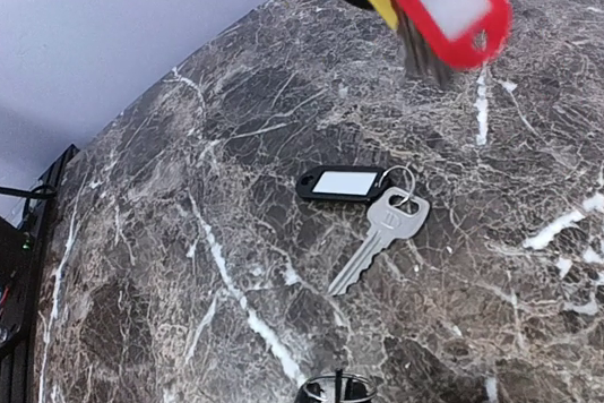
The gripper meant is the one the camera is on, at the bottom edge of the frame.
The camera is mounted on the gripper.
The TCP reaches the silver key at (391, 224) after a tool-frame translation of 2.4 cm right, 1.2 cm up and 7.4 cm forward.
